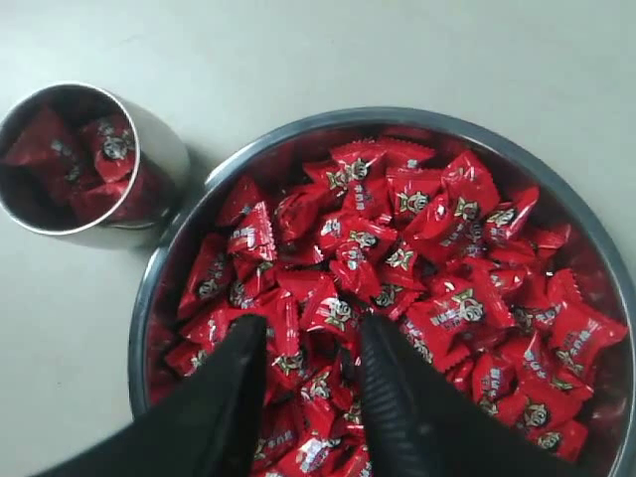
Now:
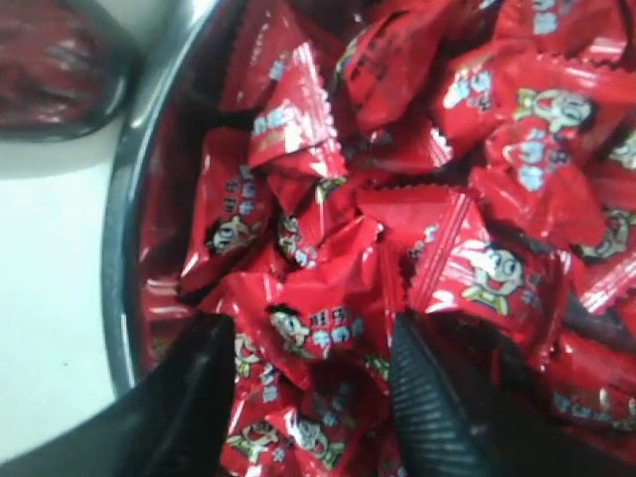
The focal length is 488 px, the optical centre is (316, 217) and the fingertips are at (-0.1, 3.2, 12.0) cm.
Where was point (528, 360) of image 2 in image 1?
[354, 358]
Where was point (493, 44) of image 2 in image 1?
[341, 211]
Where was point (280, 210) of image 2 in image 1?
[235, 279]
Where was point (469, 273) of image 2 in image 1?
[328, 311]
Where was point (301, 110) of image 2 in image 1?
[258, 229]
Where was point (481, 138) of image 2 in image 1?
[335, 249]
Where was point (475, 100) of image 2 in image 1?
[334, 233]
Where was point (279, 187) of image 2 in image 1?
[239, 266]
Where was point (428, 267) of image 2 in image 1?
[309, 309]
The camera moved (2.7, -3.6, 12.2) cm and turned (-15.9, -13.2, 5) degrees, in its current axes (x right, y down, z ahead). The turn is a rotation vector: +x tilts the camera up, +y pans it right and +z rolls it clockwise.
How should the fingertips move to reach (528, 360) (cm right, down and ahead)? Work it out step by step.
Same point in image 1: (354, 358)
Lens distortion: small
Without the rotation = (354, 358) rotated by (15.9, 13.2, -5) degrees = (475, 213)
Disparity in y = 213 - 360 = -147 px
Pixels from centre = 213 - 217 = -4 px
Depth = (focal length × move down - pixels from centre × move ahead) / disparity = (488 × (-3.6) - (-4) × 12.2) / (-147) = (-1756.8 - (-48.8)) / (-147) = -1708 / (-147) = 11.6 cm
Right of the camera = (x - centre x) × depth / focal length = (528 - 316) × 11.6 / 488 = 5.0 cm
Down from the camera = (y - centre y) × depth / focal length = (360 - 217) × 11.6 / 488 = 3.4 cm
Offset = (right, down, depth) - fingertips = (5.0, 3.4, 11.6) - (-0.1, 3.2, 12.0) = (5.1, 0.2, -0.4) cm
Between the fingers? no
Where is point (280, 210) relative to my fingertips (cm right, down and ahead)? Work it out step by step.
Same point in image 1: (235, 279)
Lens distortion: small
Without the rotation = (235, 279) rotated by (15.9, 13.2, -5) degrees = (348, 144)
Disparity in x = 348 - 280 = 68 px
Pixels from centre = 348 - 316 = 32 px
Depth = (focal length × move right - pixels from centre × move ahead) / disparity = (488 × 2.7 - 32 × 12.2) / 68 = (1317.6 - 390.4) / 68 = 927.2 / 68 = 13.6 cm
Right of the camera = (x - centre x) × depth / focal length = (280 - 316) × 13.6 / 488 = -1.0 cm
Down from the camera = (y - centre y) × depth / focal length = (210 - 217) × 13.6 / 488 = -0.2 cm
Offset = (right, down, depth) - fingertips = (-1.0, -0.2, 13.6) - (-0.1, 3.2, 12.0) = (-0.9, -3.4, 1.6) cm
Between the fingers? no
